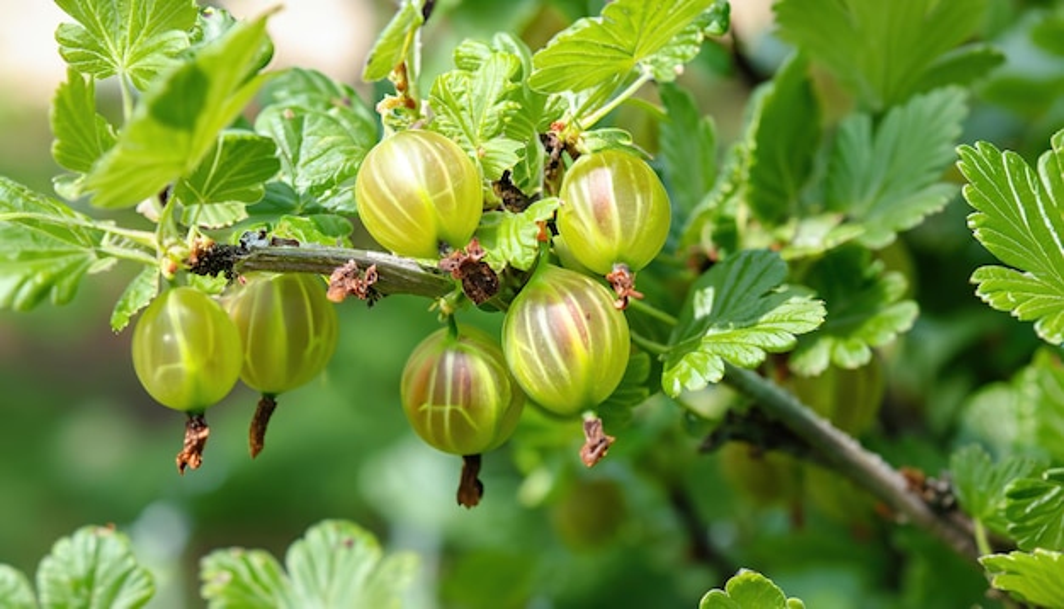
The depth of the gooseberry at column 565, row 341 is 26.1 cm.
Of the cluster of gooseberries at column 451, row 359 and the serrated leaf at column 181, row 118, the one in front from the camera's view is the serrated leaf.
The distance between the lens and the spot at pixel column 412, row 177 is 26.0 cm.
Looking through the camera, the spot at pixel column 286, row 288 is about 28.7 cm away.
distance from the serrated leaf at column 181, row 118 to the gooseberry at column 565, row 341 is roughly 6.6 cm
In the real scene, the spot at pixel column 164, row 276 and the cluster of gooseberries at column 451, row 359 are separated by 4.6 cm, point to point.
A string stretched from the spot at pixel column 286, row 288 to the spot at pixel column 507, row 235 would measure 4.5 cm.
